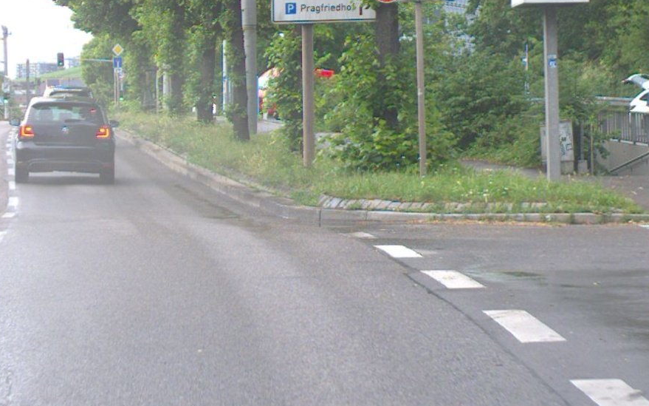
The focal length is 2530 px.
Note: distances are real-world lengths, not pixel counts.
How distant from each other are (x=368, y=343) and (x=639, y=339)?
1.47 m

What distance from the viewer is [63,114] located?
4085cm

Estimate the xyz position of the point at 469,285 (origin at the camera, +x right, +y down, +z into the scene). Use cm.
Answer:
(96, 54, 1678)

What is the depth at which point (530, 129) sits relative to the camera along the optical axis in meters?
48.1

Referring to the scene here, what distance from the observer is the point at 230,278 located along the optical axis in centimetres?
1758

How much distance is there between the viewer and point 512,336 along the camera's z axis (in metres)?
14.0

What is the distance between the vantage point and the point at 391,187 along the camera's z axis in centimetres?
2789

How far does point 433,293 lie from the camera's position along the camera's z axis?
54.8 ft

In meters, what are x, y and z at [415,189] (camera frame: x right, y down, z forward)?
(0.98, -0.14, 27.24)

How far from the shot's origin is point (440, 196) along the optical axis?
87.9ft

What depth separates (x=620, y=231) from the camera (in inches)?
909

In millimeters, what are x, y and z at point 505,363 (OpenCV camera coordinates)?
(922, 811, 12976)

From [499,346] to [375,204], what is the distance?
1379 centimetres

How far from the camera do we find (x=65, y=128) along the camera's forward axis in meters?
40.7
